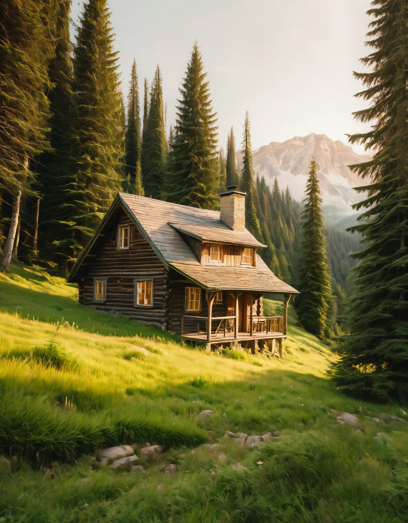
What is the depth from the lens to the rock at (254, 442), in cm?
615.2
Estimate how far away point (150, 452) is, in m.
5.32
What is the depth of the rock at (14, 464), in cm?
417.6
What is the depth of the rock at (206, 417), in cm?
698.4
